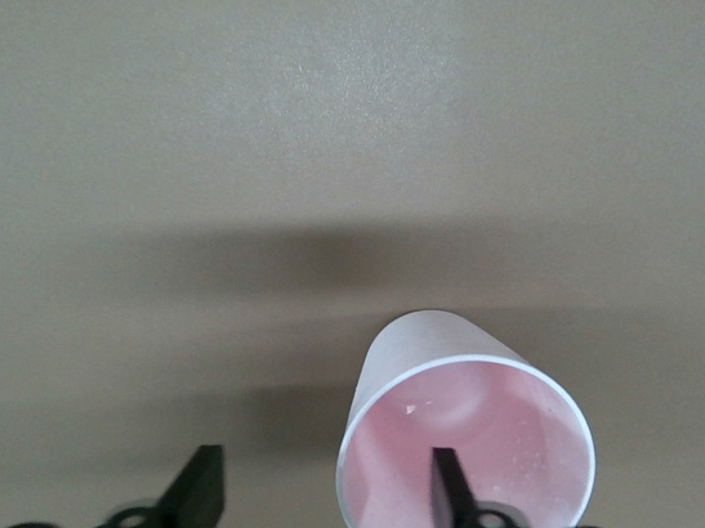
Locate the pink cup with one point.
(464, 437)

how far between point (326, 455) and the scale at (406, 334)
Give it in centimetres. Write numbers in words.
no scale visible

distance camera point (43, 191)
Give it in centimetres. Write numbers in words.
twenty centimetres

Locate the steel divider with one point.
steel divider not found

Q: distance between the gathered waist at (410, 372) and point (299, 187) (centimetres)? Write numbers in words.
no gathered waist in this image

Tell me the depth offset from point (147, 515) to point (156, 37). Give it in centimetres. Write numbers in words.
eight centimetres

